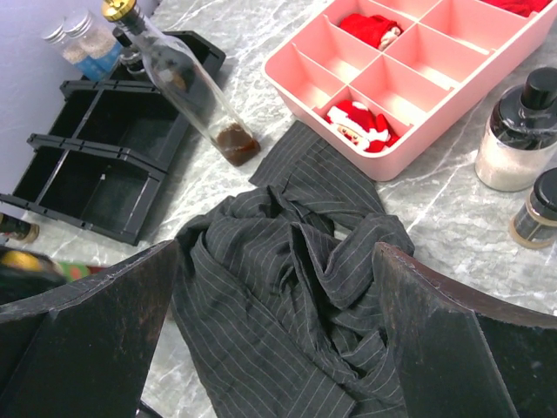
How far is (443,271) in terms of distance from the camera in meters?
0.369

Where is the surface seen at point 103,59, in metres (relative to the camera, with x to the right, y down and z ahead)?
(-0.334, -0.271, 0.621)

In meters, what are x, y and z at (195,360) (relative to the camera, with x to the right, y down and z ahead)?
(-0.101, 0.171, 0.383)

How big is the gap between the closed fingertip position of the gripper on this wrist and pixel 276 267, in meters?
0.227

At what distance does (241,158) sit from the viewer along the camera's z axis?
1.678 ft

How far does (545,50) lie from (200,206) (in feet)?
1.658

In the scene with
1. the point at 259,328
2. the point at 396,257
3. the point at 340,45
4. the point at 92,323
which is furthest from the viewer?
the point at 340,45

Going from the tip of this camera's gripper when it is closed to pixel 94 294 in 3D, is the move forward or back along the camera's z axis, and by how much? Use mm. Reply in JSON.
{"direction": "back", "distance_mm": 61}

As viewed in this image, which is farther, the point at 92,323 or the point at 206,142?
the point at 206,142

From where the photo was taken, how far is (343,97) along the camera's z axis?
43.3 centimetres

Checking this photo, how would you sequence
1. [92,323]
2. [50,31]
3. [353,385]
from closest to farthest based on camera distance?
[92,323], [353,385], [50,31]

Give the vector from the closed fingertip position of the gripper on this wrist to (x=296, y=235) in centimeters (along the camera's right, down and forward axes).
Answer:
(1.5, 0.7, 16.1)

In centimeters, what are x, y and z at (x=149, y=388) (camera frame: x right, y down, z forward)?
(-17.6, 23.4, 43.8)

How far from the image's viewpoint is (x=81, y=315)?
0.083m

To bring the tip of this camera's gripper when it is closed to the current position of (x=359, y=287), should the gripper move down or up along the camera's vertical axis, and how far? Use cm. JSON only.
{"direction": "down", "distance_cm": 5.0}

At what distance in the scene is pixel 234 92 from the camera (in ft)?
1.943

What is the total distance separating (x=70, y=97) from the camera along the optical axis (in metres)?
0.672

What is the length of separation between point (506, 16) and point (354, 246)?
0.329 meters

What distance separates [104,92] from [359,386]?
1.956 ft

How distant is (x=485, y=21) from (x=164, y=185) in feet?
1.655

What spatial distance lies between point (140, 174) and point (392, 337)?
1.693 ft

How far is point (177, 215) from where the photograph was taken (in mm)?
531

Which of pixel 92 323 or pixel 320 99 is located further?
pixel 320 99

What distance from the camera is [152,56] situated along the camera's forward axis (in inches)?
13.92

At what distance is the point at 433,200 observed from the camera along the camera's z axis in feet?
1.320

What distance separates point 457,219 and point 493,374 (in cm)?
36.0

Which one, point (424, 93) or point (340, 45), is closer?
point (424, 93)
